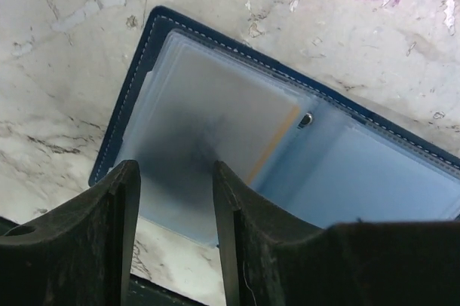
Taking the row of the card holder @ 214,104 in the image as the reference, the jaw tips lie below it.
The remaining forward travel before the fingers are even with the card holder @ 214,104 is 1.8 cm.
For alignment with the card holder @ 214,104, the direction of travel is right.
